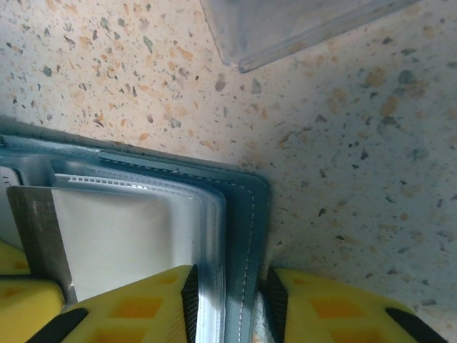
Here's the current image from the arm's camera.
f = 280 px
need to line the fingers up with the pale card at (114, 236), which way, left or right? left
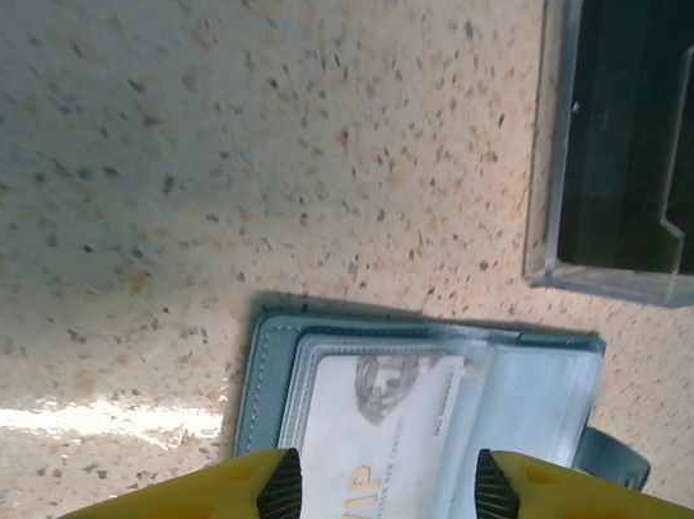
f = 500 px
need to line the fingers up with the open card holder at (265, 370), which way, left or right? left
